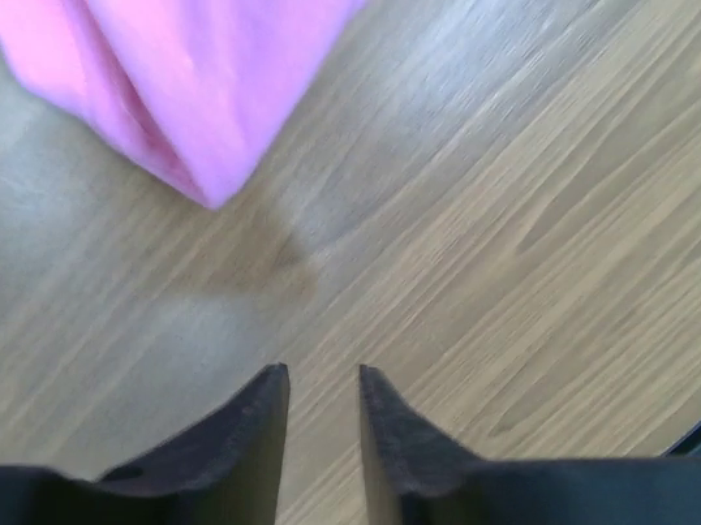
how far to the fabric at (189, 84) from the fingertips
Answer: Around 85mm, I'd say.
